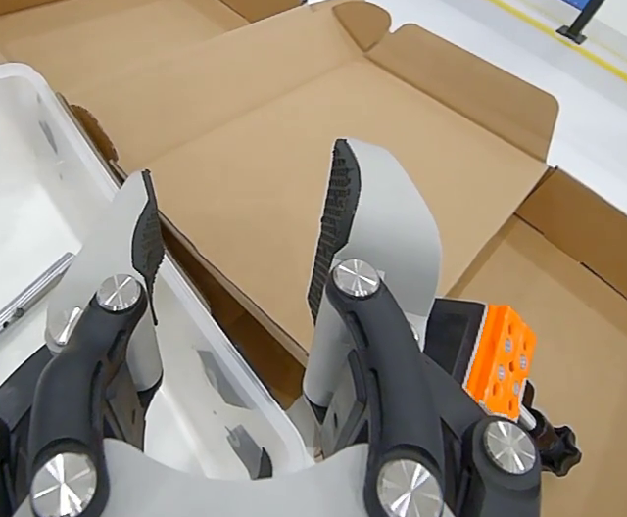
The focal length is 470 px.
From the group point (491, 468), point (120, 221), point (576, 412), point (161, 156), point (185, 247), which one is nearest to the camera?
point (491, 468)

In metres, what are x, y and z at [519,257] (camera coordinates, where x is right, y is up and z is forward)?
(0.179, -0.001, 0.451)

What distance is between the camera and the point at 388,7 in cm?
199.6

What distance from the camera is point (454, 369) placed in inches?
10.86

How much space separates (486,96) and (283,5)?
236mm

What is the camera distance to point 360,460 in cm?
7.4

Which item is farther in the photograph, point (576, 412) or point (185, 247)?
point (576, 412)

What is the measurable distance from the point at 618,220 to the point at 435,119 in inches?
6.96

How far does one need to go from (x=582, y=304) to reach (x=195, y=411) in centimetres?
34.3

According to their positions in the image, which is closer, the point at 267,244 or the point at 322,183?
the point at 267,244

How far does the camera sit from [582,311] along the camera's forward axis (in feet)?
1.44

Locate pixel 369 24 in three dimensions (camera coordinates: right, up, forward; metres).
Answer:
(0.053, 0.233, 0.462)

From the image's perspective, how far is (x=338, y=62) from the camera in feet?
1.49

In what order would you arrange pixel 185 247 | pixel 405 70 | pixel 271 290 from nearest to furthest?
pixel 185 247 → pixel 271 290 → pixel 405 70

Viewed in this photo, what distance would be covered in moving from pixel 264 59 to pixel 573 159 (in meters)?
1.63

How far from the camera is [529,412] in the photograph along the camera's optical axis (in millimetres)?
320

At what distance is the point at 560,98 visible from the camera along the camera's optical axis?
6.322ft

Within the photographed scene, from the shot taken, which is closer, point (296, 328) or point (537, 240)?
point (296, 328)

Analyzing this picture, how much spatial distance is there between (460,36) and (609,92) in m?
0.68

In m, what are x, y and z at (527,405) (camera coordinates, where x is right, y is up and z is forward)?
(0.137, -0.097, 0.347)

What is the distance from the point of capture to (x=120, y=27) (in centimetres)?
46.0

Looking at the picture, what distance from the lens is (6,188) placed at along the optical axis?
32.9cm

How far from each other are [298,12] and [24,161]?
0.29 m
